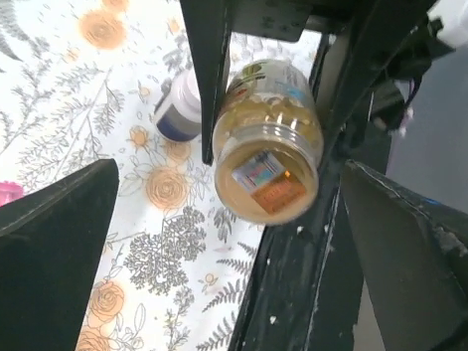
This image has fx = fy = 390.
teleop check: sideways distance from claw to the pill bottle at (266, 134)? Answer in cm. 1.4 cm right.
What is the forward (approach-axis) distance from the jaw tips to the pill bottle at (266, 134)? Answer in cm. 0.8 cm.
